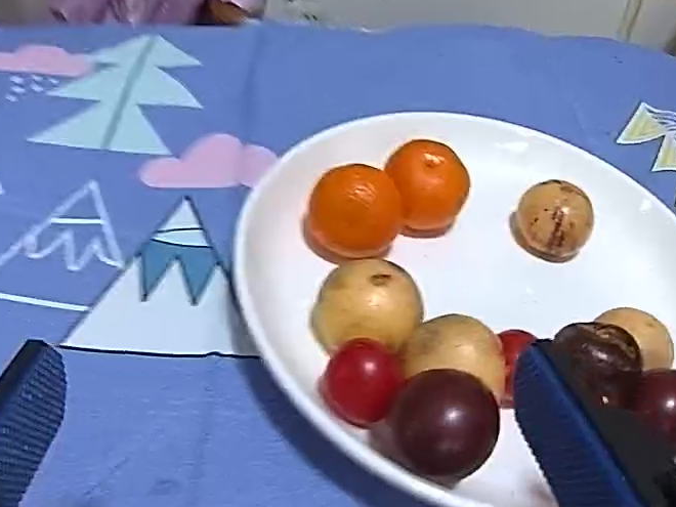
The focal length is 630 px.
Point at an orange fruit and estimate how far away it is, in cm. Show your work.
Position in the image: (430, 179)
Edge pixels: (415, 140), (447, 228)
Size in pixels = sqrt((447 - 415)**2 + (228 - 140)**2) = 94 px
True size ~ 4.8 cm
Distance = focal length * true size / size in pixels = 630 * 4.8 / 94 = 32.2 cm
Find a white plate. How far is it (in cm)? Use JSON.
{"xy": [641, 258], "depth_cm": 32.1}
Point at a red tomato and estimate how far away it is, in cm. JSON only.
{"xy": [362, 378], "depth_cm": 22.0}
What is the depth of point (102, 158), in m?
0.366
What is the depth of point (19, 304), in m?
0.277
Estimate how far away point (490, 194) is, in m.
0.360
